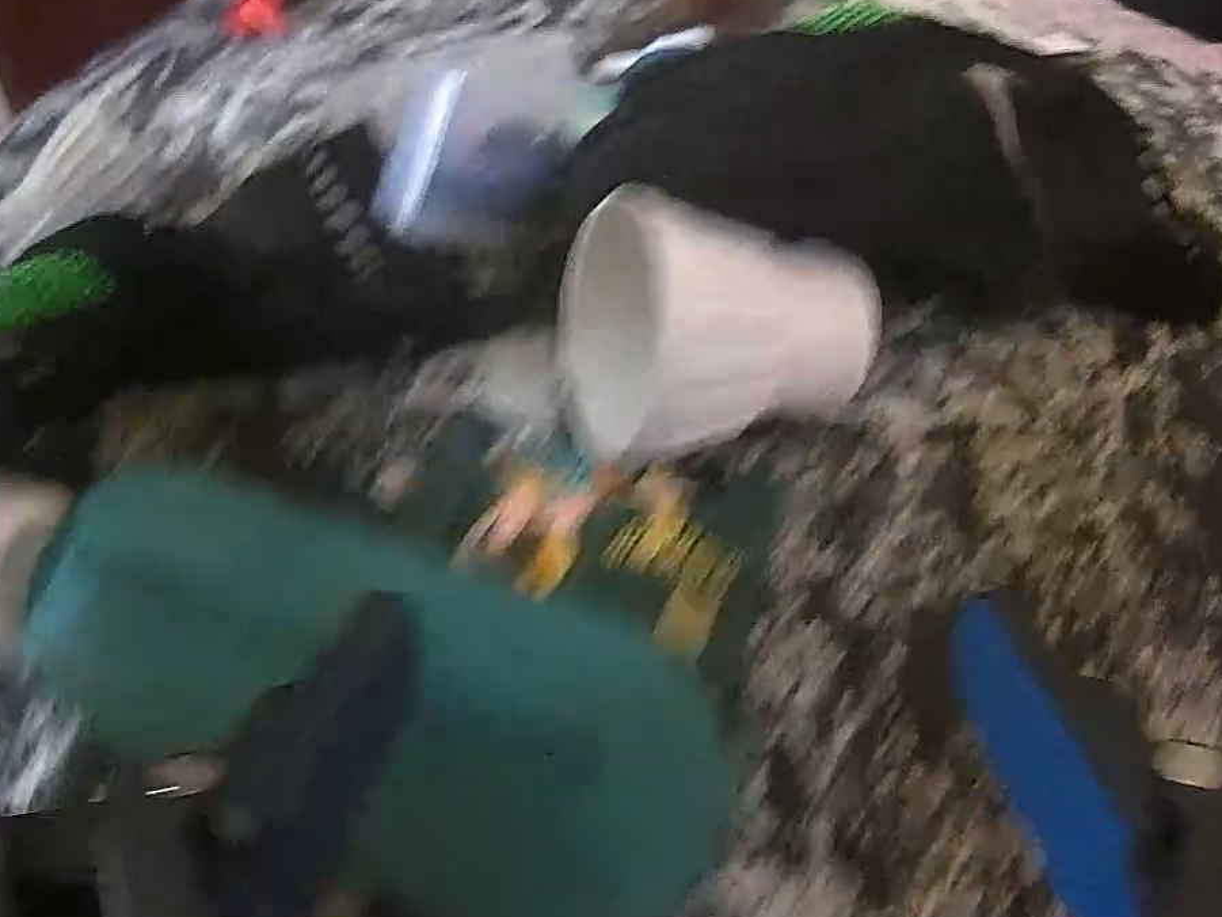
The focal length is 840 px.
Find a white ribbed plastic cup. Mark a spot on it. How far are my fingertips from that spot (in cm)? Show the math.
Where the fingertips would meet: at (695, 615), depth ≈ 12.9 cm
White ribbed plastic cup: at (695, 327), depth ≈ 17.8 cm
Ahead = object depth - fingertip depth = 17.8 - 12.9 = 4.9 cm
Right of the fingertips ≈ 0.0 cm
Down from the fingertips ≈ -4.9 cm
Distance = √(ahead² + right² + down²) = √(4.9² + 0.0² + (-4.9)²) = 6.9 cm
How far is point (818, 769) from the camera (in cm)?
15.5
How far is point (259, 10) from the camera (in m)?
0.419
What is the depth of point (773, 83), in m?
0.231
